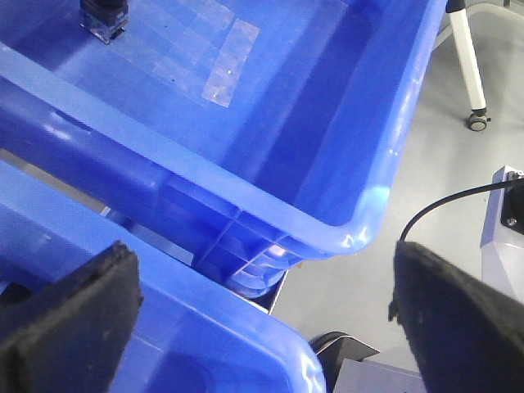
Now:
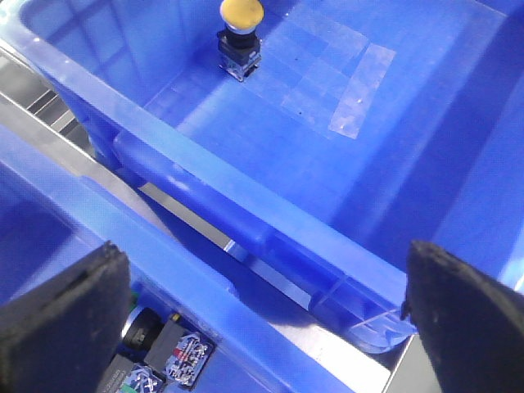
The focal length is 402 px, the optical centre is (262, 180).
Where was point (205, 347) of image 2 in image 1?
hidden
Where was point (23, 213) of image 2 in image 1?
out of view
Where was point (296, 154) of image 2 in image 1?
[172, 120]
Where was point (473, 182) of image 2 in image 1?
[327, 144]
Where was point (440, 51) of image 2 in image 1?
[296, 31]
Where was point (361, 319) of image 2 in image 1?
[245, 261]
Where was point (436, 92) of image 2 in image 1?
[295, 68]
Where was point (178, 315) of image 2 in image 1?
hidden
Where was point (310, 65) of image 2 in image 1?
[180, 33]
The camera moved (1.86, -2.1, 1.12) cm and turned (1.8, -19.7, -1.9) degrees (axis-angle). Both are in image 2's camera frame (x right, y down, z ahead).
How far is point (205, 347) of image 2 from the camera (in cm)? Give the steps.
Match in image 1: hidden, so can't triangulate
Depth ≈ 28.7 cm
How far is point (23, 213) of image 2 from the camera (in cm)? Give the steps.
Match in image 1: out of view, so can't triangulate
Depth ≈ 33.0 cm
